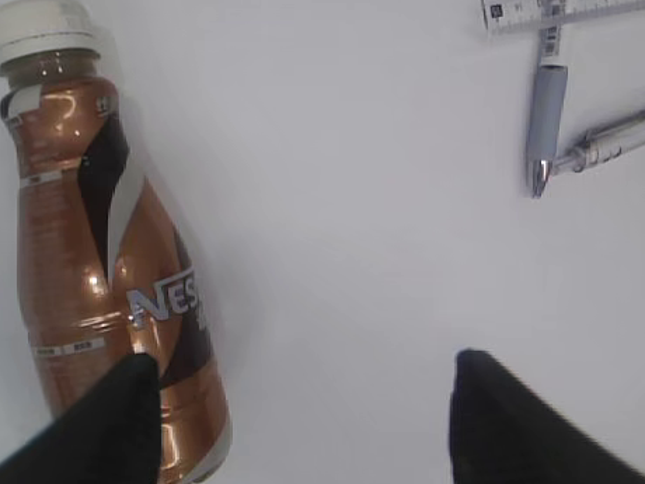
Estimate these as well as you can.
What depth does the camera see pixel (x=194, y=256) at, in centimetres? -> 27.0 cm
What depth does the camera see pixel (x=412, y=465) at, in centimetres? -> 30.5 cm
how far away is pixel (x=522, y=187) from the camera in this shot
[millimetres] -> 302 mm
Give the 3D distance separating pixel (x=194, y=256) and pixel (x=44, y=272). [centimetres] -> 6.9 cm
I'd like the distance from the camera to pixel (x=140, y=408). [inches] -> 4.1 in
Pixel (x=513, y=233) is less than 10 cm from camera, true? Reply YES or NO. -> NO
